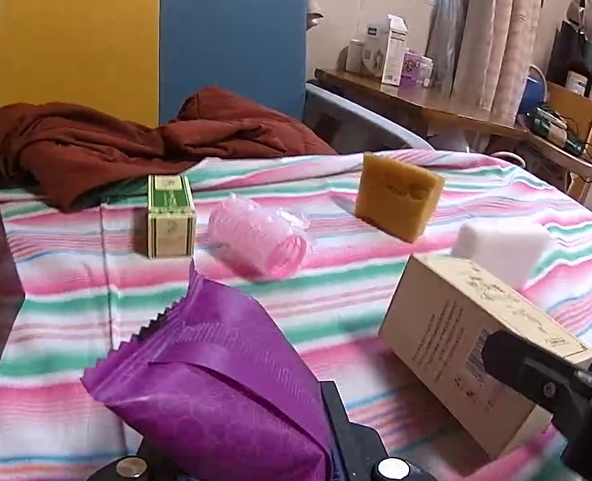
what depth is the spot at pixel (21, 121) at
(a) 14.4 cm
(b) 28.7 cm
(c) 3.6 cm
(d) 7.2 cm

b

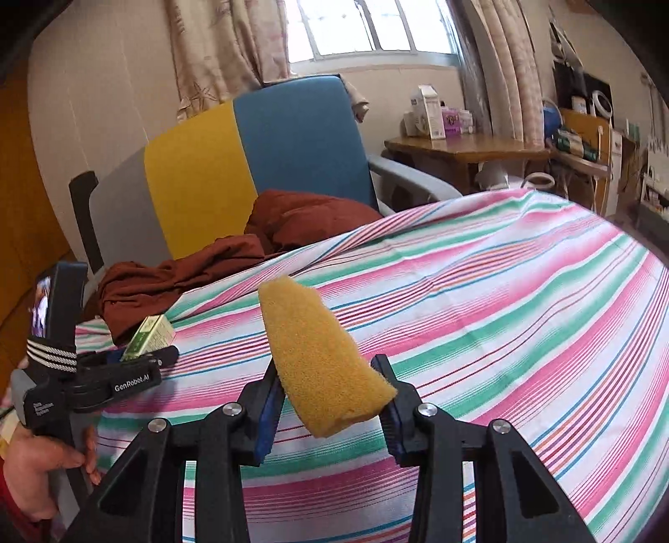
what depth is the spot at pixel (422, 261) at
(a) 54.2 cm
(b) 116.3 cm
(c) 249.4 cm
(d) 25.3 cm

d

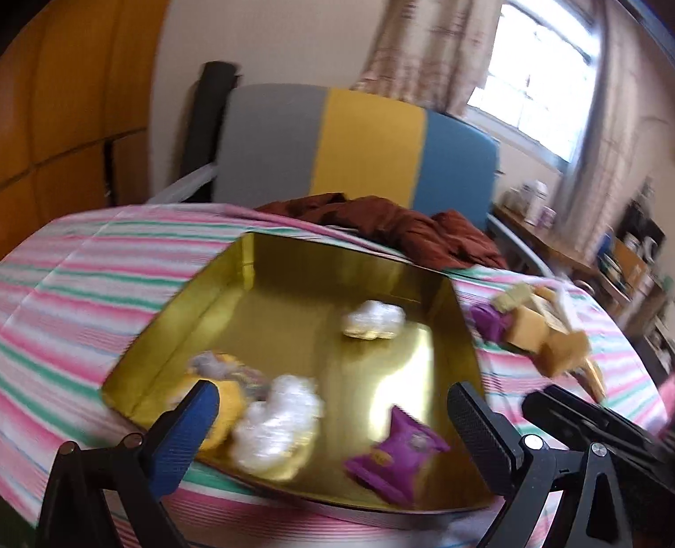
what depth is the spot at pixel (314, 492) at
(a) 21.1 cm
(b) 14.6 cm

b

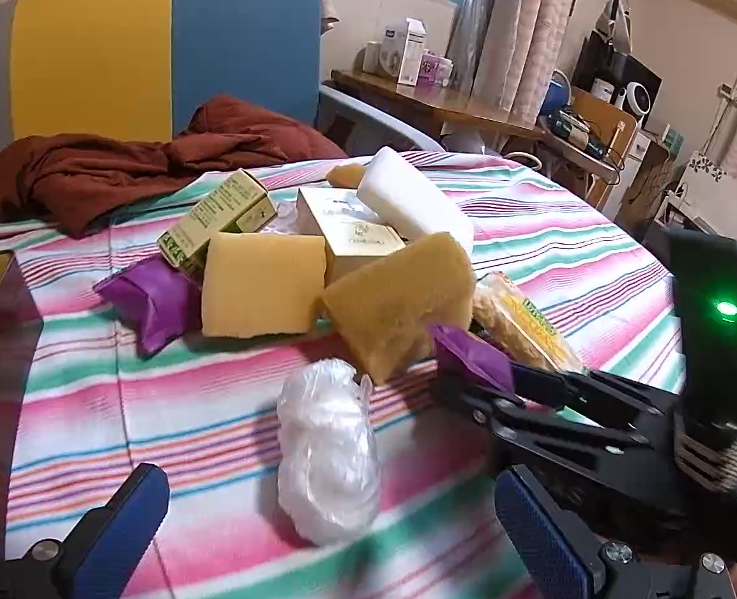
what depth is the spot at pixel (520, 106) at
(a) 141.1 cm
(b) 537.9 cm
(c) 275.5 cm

a

